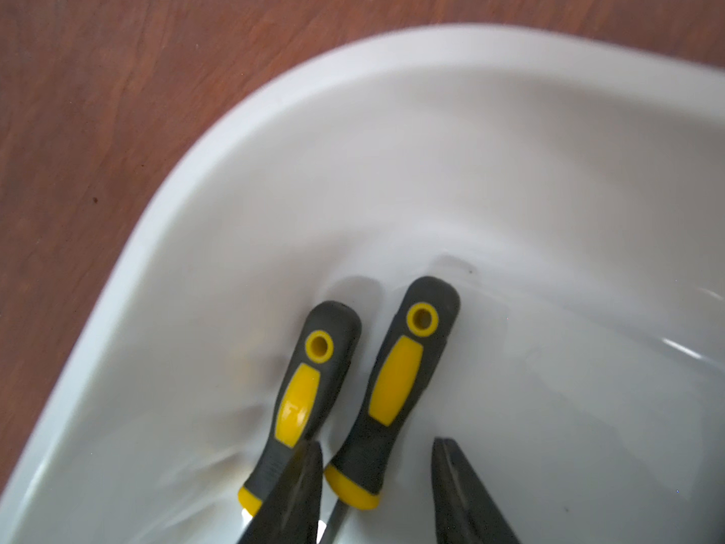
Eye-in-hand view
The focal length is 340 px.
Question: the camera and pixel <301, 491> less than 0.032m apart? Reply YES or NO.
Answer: NO

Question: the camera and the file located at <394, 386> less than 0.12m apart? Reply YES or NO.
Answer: YES

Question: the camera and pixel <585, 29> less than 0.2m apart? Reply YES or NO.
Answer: YES

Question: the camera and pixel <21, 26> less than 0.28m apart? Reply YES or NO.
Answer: YES

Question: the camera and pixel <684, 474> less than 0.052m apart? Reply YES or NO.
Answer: NO

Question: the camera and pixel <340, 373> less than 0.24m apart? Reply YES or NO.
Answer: YES

